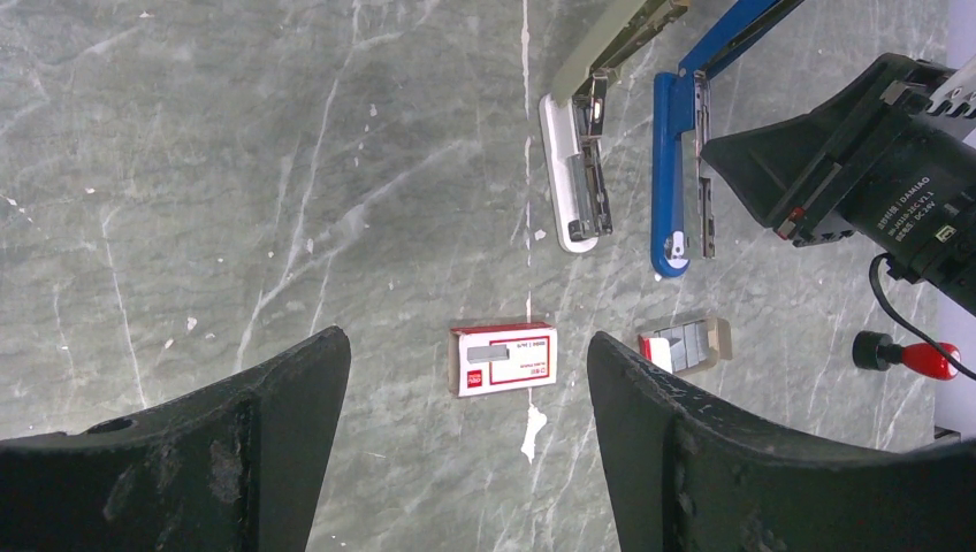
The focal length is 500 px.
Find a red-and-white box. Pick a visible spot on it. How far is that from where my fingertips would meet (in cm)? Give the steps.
Where the fingertips would meet: at (466, 337), depth ≈ 14.9 cm
Red-and-white box: at (500, 355), depth ≈ 30.0 cm
Forward = object depth - fingertip depth = 30.0 - 14.9 = 15.1 cm
Right of the fingertips ≈ 1.4 cm
Down from the fingertips ≈ 2.9 cm
Distance = sqrt(forward^2 + right^2 + down^2) = sqrt(15.1^2 + 1.4^2 + 2.9^2) = 15.4 cm
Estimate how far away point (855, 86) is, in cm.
24.2
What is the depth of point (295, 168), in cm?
25.7
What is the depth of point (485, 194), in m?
0.310
